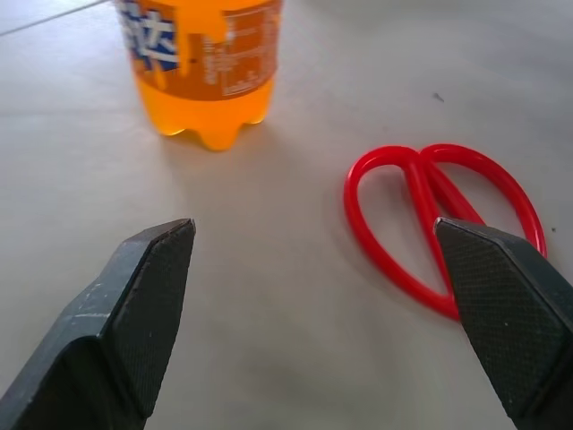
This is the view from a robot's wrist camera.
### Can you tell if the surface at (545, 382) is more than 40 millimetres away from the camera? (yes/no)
yes

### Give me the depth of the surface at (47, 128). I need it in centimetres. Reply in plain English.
Seen from the camera, the surface at (47, 128) lies at a depth of 15.7 centimetres.

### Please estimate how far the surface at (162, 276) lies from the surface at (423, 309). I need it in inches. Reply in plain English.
The 3D distance between the surface at (162, 276) and the surface at (423, 309) comes to 3.6 inches.

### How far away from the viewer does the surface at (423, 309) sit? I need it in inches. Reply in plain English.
Along the camera's viewing axis, the surface at (423, 309) is 4.9 inches out.

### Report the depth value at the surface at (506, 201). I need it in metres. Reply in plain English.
From the viewpoint of this photo, the surface at (506, 201) is 0.164 metres away.

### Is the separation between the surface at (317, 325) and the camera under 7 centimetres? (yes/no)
no

